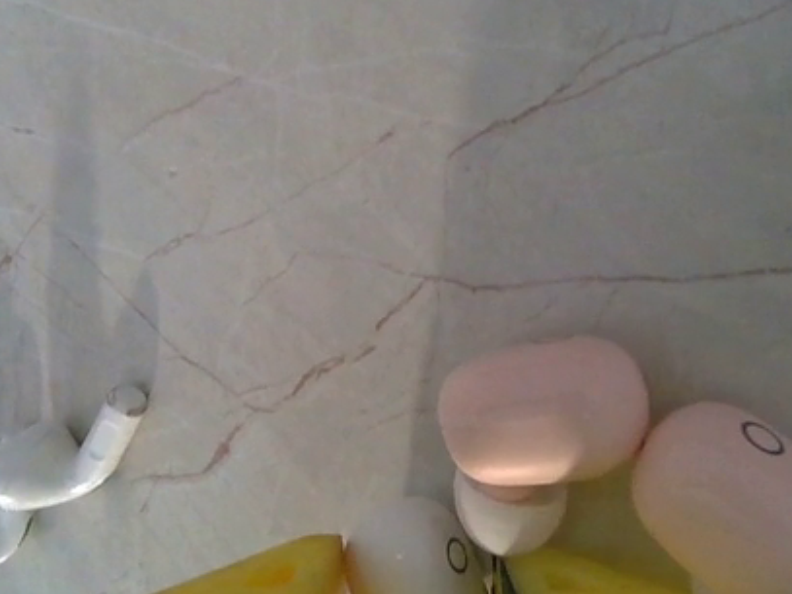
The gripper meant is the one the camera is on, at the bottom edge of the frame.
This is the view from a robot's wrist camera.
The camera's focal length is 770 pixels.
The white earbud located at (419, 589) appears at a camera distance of 8.4 centimetres.
